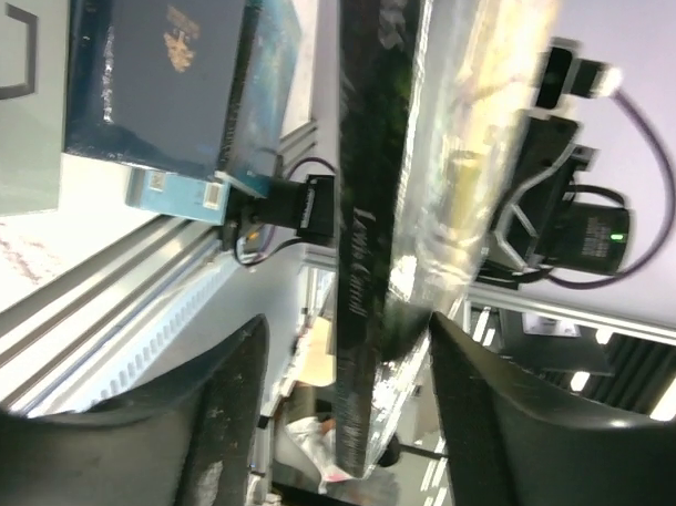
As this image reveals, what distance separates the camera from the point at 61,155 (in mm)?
246

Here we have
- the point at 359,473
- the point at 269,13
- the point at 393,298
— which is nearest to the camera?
the point at 393,298

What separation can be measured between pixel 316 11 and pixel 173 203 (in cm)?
47.4

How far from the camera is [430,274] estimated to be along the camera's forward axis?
12.0 cm

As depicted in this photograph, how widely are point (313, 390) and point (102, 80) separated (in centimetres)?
333.0

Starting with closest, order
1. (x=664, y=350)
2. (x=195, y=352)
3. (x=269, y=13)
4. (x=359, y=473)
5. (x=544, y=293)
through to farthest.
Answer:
(x=359, y=473), (x=269, y=13), (x=195, y=352), (x=544, y=293), (x=664, y=350)

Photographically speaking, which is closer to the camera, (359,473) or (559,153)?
(359,473)

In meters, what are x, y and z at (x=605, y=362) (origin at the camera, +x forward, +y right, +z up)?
(0.926, 0.588, -0.241)

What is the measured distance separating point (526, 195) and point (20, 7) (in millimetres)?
285

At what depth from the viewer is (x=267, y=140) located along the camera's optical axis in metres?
0.493

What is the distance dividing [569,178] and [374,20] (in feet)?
0.838

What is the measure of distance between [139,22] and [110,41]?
0.027 meters

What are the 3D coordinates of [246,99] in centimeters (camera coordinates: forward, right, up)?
(41.0, -8.6, 14.5)

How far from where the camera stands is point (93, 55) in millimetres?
248

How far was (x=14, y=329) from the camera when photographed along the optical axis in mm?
263

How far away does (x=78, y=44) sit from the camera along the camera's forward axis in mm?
240

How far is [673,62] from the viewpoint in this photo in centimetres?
65.5

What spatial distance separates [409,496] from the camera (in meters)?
4.015

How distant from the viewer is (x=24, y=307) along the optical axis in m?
0.266

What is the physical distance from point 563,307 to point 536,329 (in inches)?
5.79

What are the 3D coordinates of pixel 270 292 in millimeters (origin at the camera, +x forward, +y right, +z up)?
(762, -117, -70)

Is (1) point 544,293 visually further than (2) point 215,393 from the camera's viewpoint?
Yes

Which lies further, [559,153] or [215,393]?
[559,153]
